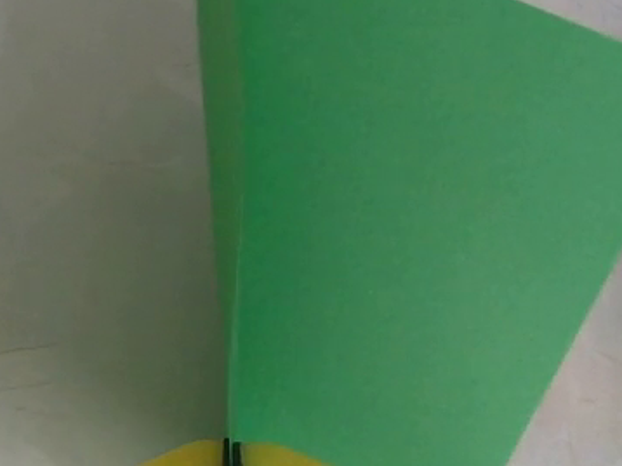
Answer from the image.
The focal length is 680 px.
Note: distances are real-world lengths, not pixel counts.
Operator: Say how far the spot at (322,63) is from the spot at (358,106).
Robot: 0.01 m
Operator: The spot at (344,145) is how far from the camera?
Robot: 0.11 m
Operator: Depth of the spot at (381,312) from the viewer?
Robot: 0.12 m
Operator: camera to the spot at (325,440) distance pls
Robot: 0.12 m
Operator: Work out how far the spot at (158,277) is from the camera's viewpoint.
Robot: 0.13 m
